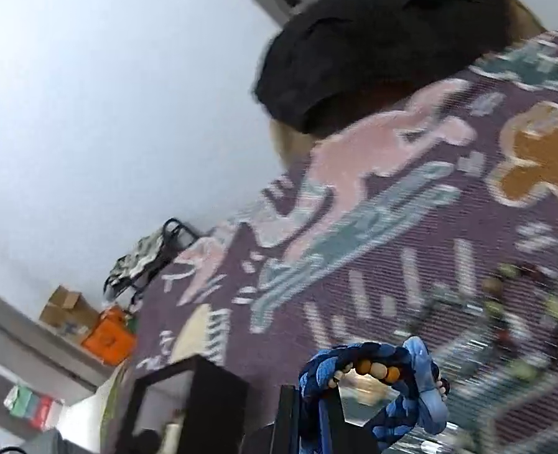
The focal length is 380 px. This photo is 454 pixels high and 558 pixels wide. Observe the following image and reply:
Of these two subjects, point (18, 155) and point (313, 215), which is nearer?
point (313, 215)

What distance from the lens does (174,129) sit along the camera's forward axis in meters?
1.724

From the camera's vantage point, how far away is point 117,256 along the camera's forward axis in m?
2.156

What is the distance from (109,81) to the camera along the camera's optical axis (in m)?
1.575

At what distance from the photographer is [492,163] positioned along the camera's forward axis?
0.932 ft

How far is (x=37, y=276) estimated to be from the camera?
2251mm

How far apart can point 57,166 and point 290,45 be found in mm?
1683

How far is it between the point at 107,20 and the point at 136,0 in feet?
0.527

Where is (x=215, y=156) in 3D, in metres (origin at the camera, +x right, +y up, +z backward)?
(-0.302, 0.341, -1.805)

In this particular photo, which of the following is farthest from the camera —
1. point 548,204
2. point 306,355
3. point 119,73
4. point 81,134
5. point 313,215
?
point 81,134

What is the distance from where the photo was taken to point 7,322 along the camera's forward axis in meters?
2.187

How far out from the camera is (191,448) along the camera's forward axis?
0.226m

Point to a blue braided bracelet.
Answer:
[392,388]

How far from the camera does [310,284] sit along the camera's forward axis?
1.116 ft

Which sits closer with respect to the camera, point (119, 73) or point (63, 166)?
point (119, 73)

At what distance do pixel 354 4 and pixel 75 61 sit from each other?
1.482 m

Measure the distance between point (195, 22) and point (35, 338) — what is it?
2.310 m

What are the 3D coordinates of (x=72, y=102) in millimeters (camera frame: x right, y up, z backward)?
(-999, 648, -1616)
